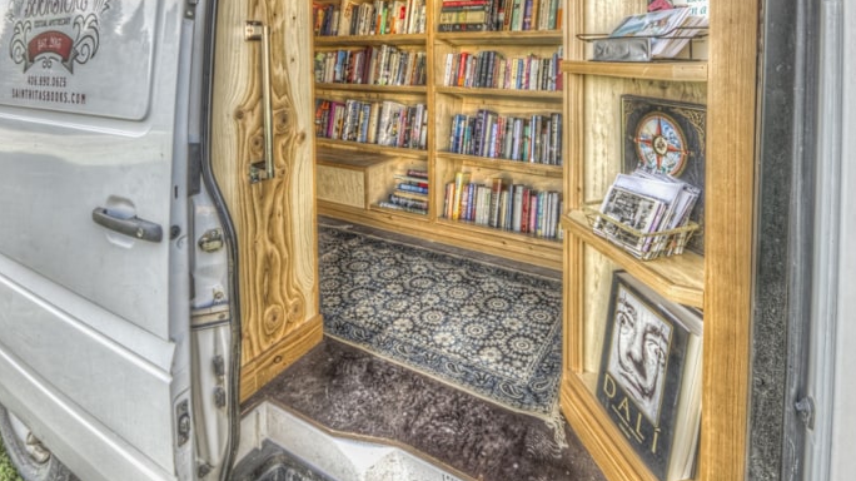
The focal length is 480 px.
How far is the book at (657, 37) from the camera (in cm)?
105.0
